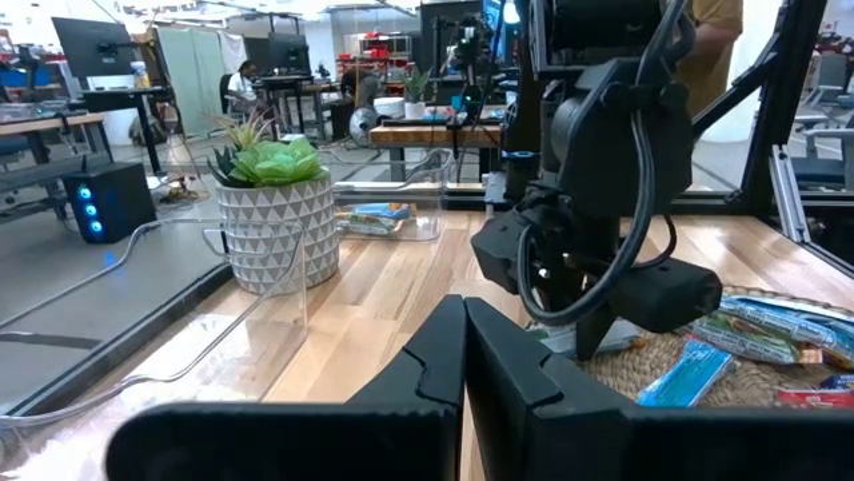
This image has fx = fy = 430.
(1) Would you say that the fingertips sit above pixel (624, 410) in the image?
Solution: yes
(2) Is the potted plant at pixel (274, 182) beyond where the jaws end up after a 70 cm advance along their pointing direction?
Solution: no
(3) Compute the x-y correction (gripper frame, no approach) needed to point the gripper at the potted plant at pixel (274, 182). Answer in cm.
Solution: left: 17.8 cm / down: 4.0 cm
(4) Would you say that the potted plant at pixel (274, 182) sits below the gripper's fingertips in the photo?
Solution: no
